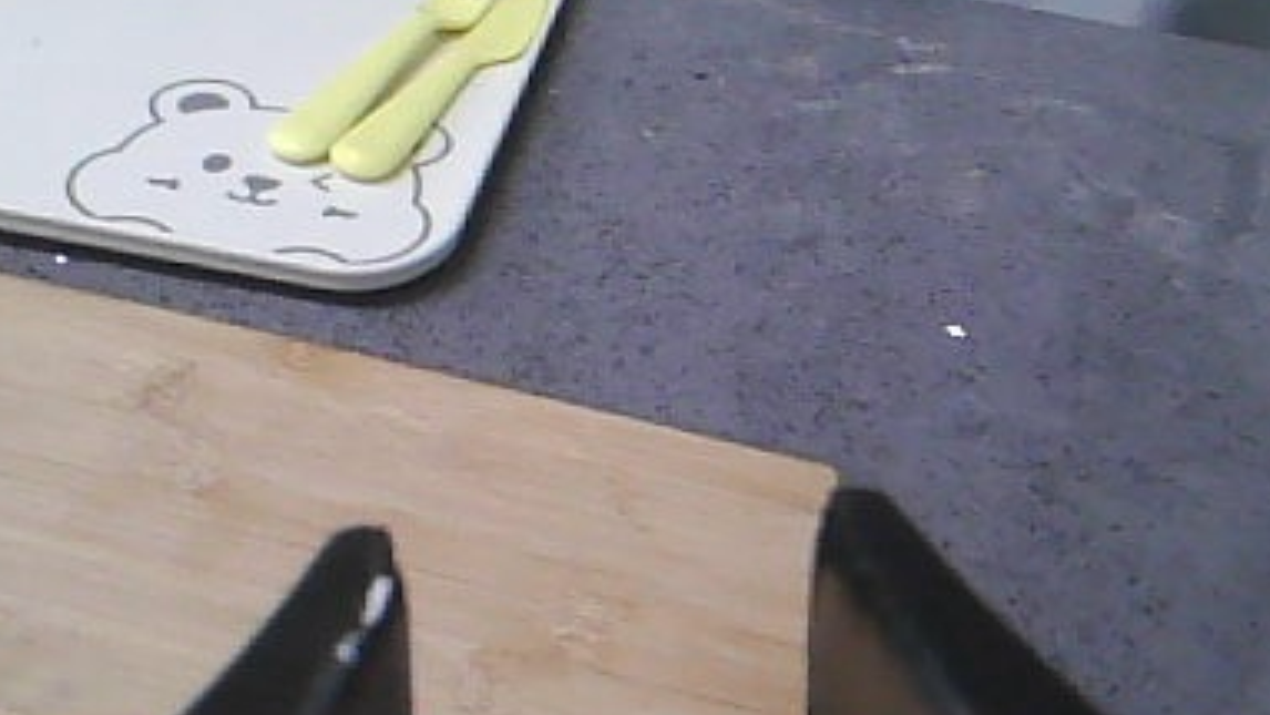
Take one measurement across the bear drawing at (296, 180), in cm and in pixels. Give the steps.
Physical size ~ 10.5 cm
Endpoints: (121, 140), (428, 211)
Size in pixels = sqrt((428 - 121)**2 + (211 - 140)**2) = 315 px
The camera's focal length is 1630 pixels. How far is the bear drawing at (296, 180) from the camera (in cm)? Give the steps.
Distance from the camera = focal length * physical size / size in pixels = 1630 * 10.5 / 315 = 54.3 cm
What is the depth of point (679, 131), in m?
0.589
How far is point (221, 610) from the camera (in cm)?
36.2
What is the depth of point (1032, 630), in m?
0.404
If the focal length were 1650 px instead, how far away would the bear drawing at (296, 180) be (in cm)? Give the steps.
Distance from the camera = focal length * physical size / size in pixels = 1650 * 10.5 / 315 = 55.0 cm
